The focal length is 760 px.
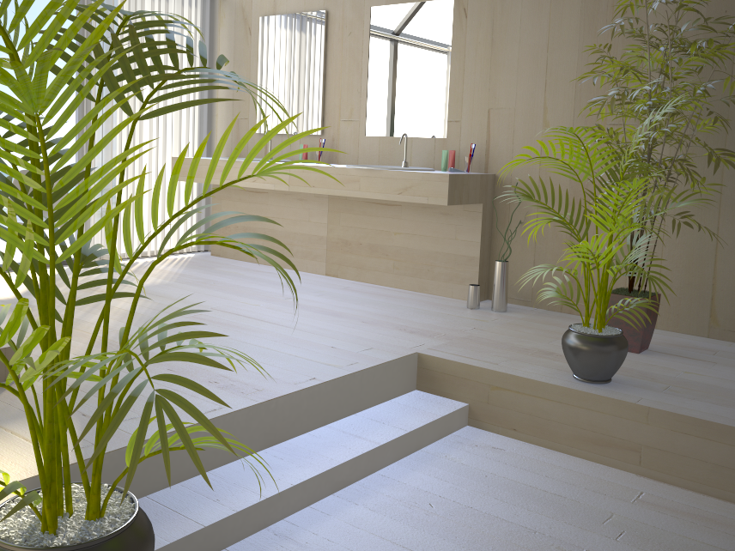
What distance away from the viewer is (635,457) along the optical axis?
285cm

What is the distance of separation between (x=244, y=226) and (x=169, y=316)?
183 inches

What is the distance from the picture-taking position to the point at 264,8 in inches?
221

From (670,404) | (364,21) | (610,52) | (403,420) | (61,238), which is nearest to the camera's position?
(61,238)

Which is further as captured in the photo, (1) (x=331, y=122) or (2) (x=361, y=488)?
(1) (x=331, y=122)

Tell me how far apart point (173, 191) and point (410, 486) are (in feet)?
5.50

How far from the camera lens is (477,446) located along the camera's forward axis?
10.0 ft

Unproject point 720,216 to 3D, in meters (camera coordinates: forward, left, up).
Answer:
(3.83, -1.79, 0.30)

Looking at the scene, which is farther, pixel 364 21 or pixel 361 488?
pixel 364 21

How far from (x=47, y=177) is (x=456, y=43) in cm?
395

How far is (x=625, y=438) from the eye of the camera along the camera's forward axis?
113 inches

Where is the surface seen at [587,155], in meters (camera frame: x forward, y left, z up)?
(2.87, -0.84, 0.46)

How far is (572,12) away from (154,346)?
373 cm

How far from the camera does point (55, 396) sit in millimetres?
1331

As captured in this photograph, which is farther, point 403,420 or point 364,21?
point 364,21

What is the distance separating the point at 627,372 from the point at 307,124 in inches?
120

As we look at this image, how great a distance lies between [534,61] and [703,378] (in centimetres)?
208

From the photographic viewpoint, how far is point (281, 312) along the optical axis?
161 inches

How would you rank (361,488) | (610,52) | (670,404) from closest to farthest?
1. (361,488)
2. (670,404)
3. (610,52)

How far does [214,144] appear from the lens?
19.6 ft

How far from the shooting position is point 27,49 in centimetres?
116

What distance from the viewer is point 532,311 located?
439 centimetres

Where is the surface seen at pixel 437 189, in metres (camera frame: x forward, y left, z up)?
(4.21, -0.39, 0.48)
